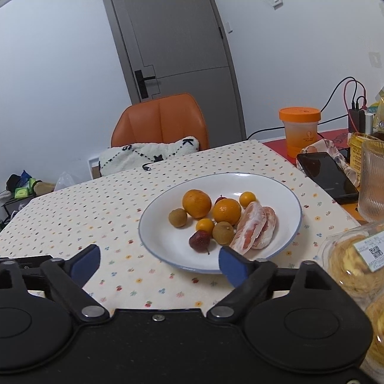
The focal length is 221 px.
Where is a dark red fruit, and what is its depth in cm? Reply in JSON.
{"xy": [200, 241], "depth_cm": 24.9}
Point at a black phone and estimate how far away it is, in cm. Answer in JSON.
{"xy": [326, 174], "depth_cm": 29.9}
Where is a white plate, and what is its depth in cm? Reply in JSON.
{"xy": [279, 194], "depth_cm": 26.9}
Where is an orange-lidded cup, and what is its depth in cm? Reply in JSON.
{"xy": [299, 129], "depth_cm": 38.4}
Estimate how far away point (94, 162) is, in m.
1.805
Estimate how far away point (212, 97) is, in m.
1.637
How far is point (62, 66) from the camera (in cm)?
145.5
